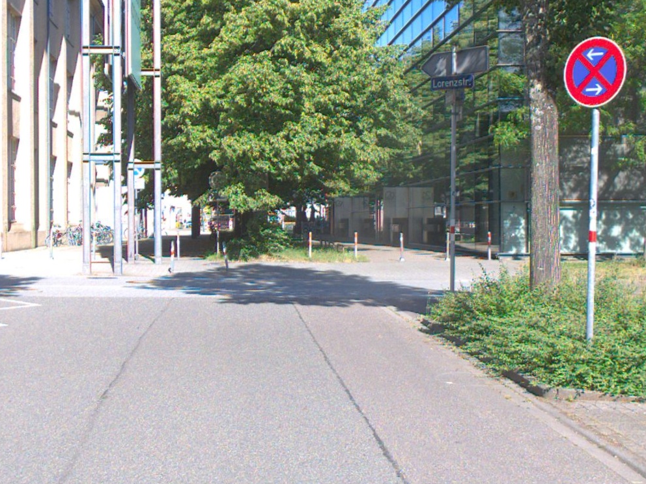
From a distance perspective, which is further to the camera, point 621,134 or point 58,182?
point 58,182

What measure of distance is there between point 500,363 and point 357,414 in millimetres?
2735

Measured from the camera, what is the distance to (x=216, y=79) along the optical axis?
3248 cm

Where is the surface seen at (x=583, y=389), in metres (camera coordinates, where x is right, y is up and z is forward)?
(2.20, -1.20, 9.13)

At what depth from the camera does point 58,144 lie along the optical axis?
58.9 meters

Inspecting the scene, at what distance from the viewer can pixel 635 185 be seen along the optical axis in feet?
118

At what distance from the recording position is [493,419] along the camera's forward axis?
26.6 ft

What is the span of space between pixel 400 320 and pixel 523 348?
4.47 meters

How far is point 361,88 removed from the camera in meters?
34.6

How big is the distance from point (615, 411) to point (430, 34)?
64.8m

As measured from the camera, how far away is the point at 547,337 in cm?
1015

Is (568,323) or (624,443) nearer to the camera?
(624,443)

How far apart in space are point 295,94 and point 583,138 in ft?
34.1

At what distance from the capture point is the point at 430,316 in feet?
47.9

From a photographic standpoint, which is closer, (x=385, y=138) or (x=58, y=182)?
(x=385, y=138)

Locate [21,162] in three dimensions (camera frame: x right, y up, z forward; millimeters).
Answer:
(-13470, 3368, 46240)

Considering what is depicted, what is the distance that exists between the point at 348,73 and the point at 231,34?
14.7 feet

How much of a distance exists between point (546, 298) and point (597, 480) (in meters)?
5.59

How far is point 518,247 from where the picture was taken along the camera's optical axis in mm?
35972

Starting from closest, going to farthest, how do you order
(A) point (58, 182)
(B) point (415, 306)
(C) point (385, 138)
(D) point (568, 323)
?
(D) point (568, 323)
(B) point (415, 306)
(C) point (385, 138)
(A) point (58, 182)

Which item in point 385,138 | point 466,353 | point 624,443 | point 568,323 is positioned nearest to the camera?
point 624,443

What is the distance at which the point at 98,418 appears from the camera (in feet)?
26.0

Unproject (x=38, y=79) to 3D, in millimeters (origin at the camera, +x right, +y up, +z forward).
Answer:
(-14512, 7933, 52612)
